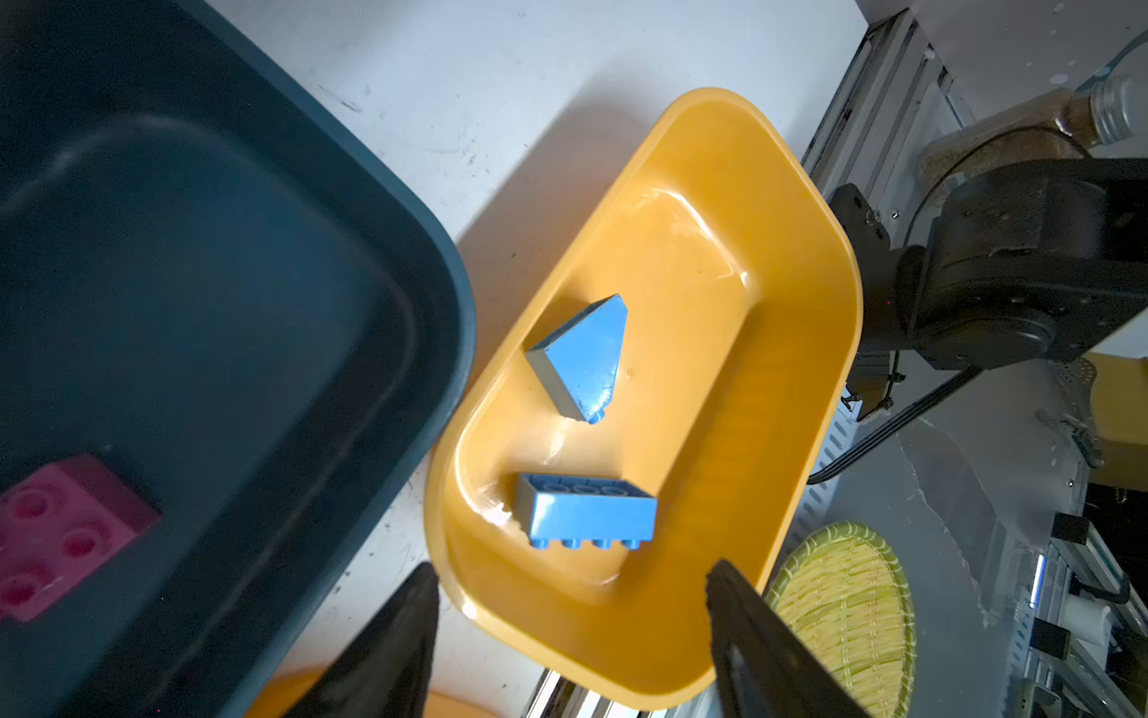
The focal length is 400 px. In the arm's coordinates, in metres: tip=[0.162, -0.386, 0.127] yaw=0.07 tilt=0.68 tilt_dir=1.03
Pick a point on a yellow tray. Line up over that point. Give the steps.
Yellow tray: pixel (802, 261)
Where the gripper would land: (469, 481)
Error right in the image: about 0.189 m
Error up in the image: about 0.112 m
Image right, in the arm's axes = (cos(yaw), sin(yaw)) = (cos(0.07), sin(0.07)) = (0.998, 0.070)
Image up, in the arm's axes = (-sin(yaw), cos(yaw)) = (-0.070, 0.998)
Move = error right * image right + error up * image up = 0.189 * (0.998, 0.070) + 0.112 * (-0.070, 0.998) = (0.181, 0.125) m
Target = tip + move = (0.162, -0.386) + (0.181, 0.125) = (0.343, -0.261) m
Distance to move = sqrt(0.181^2 + 0.125^2) = 0.220 m
Already lined up (within 0.02 m)? 0.220 >= 0.02, so no
